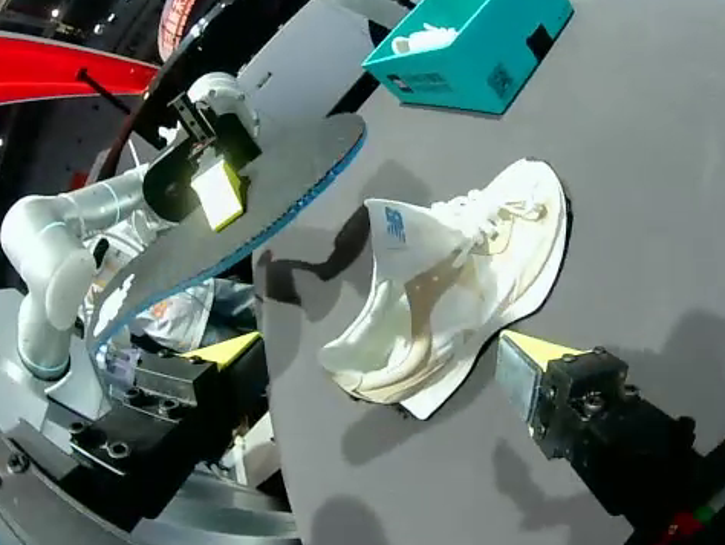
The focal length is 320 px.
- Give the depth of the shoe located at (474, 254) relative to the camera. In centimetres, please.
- Roughly 25.0 cm.
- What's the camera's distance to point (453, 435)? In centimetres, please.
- The camera is 27.3 cm from point (453, 435).
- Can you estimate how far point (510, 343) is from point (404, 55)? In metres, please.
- I get 0.502 m.
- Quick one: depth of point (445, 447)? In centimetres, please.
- The camera is 27.1 cm from point (445, 447).
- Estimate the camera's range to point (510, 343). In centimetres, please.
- Somewhere near 10.6 cm.
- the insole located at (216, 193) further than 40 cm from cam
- no
